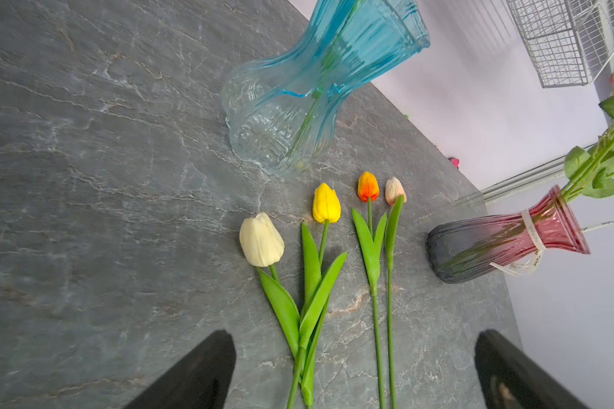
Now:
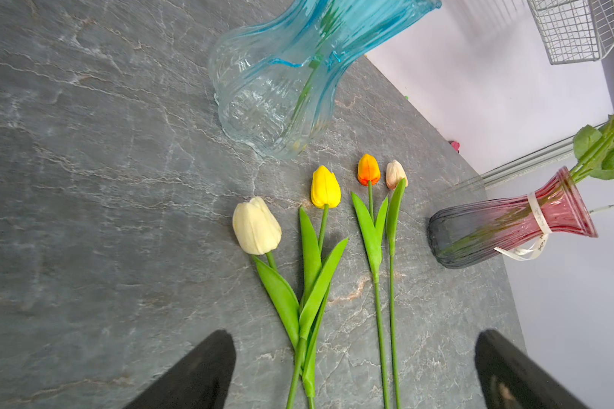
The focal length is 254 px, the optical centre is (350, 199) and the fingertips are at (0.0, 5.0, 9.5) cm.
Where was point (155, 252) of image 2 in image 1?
[169, 263]
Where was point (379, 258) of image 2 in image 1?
[377, 271]
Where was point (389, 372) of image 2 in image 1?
[386, 384]
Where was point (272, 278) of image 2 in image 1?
[274, 289]
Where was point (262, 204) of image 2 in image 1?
[267, 219]
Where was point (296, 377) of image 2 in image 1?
[295, 385]
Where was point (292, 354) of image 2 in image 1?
[291, 363]
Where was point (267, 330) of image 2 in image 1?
[269, 338]
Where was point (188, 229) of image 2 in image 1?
[199, 242]
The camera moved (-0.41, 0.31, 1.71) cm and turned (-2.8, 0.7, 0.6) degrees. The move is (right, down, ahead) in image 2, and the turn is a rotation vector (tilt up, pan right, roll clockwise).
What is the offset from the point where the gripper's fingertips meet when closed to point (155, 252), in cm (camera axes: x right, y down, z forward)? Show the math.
Match in image 1: (169, 263)
Lens distortion: small
Corrected for the turn = (169, 263) rotated by (2.8, -0.7, -0.6) degrees = (167, 252)
Parallax in x = 167 - 155 = 12 px
Pixels from centre = 167 - 350 = -183 px
Depth = (focal length * move right - pixels from centre * move ahead) / parallax = (254 * (-0.41) - (-183) * 1.71) / 12 = (-104.14 - (-312.93)) / 12 = 208.79 / 12 = 17.4 cm
Right of the camera ~ -13.4 cm
Down from the camera ~ 3.4 cm
From the fingertips = (right, down, depth) - fingertips = (-13.4, 3.4, 17.4) - (0.0, 5.0, 9.5) = (-13.4, -1.6, 7.9) cm
Between the fingers? no
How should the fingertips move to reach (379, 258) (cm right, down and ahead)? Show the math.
Match in image 1: (377, 271)
Lens distortion: small
Corrected for the turn = (377, 271) rotated by (2.8, -0.7, -0.6) degrees = (374, 257)
Parallax in x = 374 - 379 = -5 px, too small to triangulate
Depth ~ 32.3 cm
Right of the camera ~ 3.7 cm
Down from the camera ~ 6.9 cm
From the fingertips = (right, down, depth) - fingertips = (3.7, 6.9, 32.3) - (0.0, 5.0, 9.5) = (3.7, 1.9, 22.8) cm
Between the fingers? no
